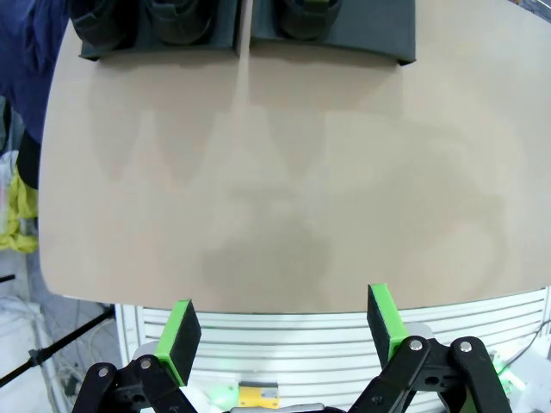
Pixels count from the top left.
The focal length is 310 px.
Could you estimate how far the spot at pixel (114, 114) is from the camera? 0.387 meters from the camera.
Could you estimate how far the spot at pixel (206, 60) is from the camera? 0.392 meters from the camera.
Could you estimate how far the spot at pixel (327, 98) is from the camera? 0.401 meters from the camera.
Could you estimate how far the spot at pixel (94, 380) is from the camera? 0.089 meters from the camera.
Could you estimate how far the spot at pixel (309, 97) is from the camera? 0.400 meters from the camera.
Could you estimate how far the spot at pixel (304, 98) is from the camera? 0.400 meters from the camera.
Is the spot at pixel (127, 193) less than 0.18 meters out from the lens? Yes or no? No.
